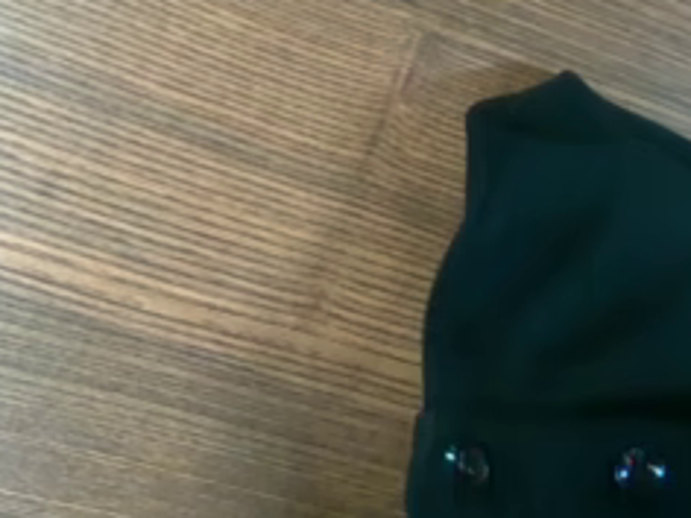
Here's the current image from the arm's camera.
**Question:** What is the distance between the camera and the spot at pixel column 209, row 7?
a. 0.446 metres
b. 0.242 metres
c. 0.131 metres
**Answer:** b

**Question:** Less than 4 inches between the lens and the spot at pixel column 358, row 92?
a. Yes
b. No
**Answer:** b

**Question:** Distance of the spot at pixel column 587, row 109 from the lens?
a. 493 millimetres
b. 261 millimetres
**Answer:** b

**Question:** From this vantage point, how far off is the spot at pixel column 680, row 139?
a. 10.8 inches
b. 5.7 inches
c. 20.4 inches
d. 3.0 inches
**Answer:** a

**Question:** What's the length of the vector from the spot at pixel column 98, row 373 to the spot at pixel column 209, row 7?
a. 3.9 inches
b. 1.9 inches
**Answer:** a

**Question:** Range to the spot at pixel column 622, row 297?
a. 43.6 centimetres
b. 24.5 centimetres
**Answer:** b

